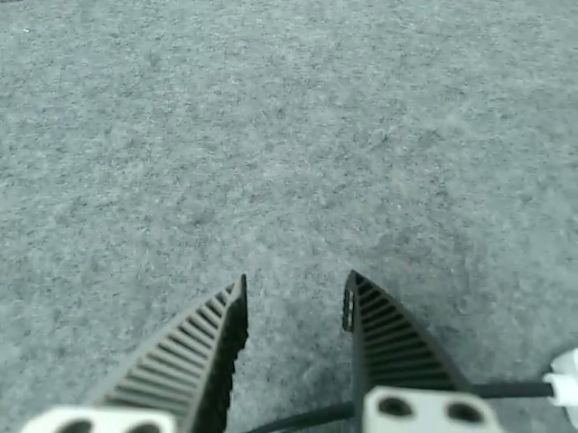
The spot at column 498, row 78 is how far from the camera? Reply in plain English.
The distance from the camera to the spot at column 498, row 78 comes out to 27.7 cm.

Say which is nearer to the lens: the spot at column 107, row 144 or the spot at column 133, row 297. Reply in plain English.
Between the spot at column 107, row 144 and the spot at column 133, row 297, the lens is nearest to the spot at column 133, row 297.

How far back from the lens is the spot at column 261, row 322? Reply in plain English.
Seen from the camera, the spot at column 261, row 322 lies at a depth of 18.8 cm.

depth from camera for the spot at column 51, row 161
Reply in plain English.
The image puts the spot at column 51, row 161 at a depth of 24.8 cm.

